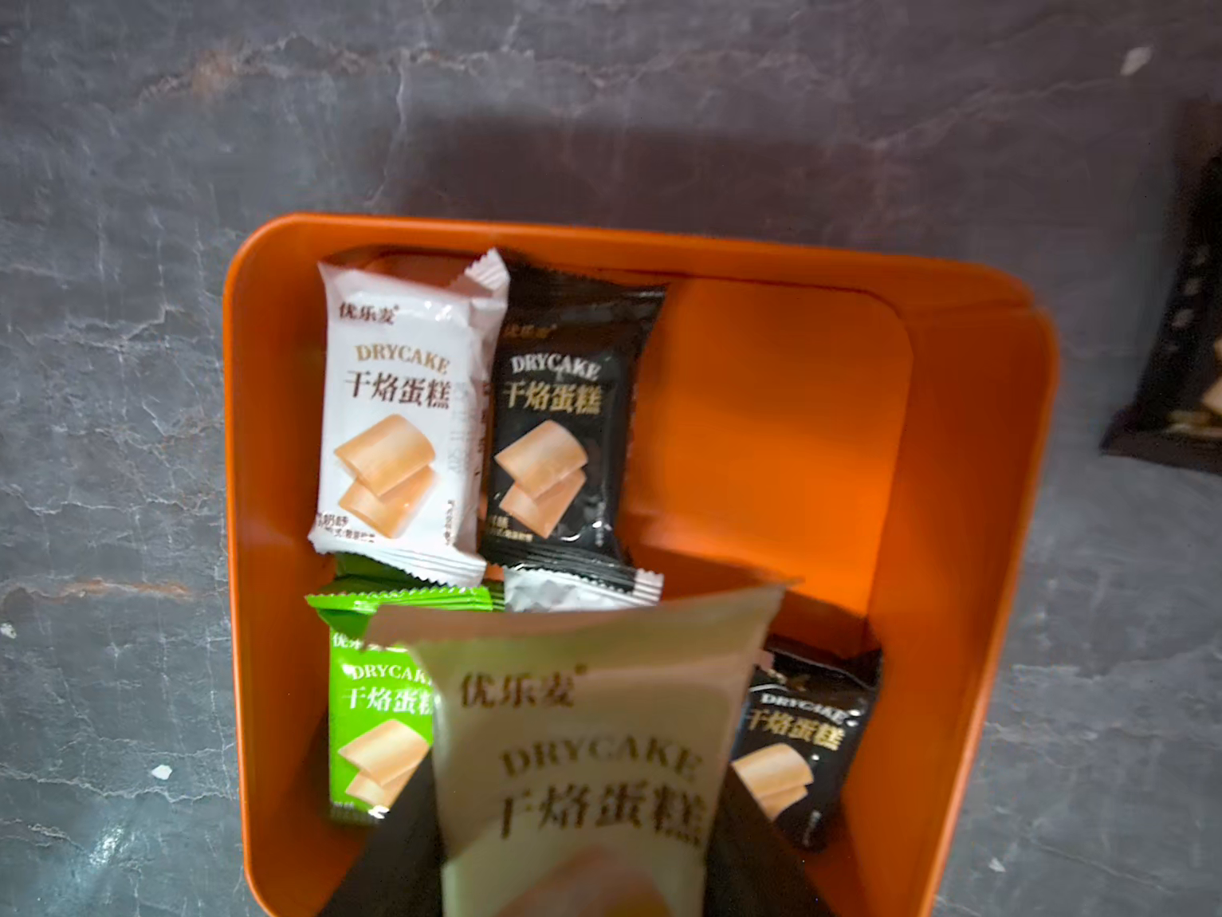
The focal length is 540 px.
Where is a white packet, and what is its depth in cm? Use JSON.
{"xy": [408, 333], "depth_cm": 15.0}
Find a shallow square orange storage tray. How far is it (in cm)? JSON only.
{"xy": [849, 380], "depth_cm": 17.1}
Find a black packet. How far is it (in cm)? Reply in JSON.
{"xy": [1200, 387], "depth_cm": 15.0}
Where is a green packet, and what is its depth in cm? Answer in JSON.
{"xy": [381, 689], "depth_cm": 16.9}
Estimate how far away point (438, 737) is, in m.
0.077
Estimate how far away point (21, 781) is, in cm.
23.1
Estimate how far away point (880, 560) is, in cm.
17.7
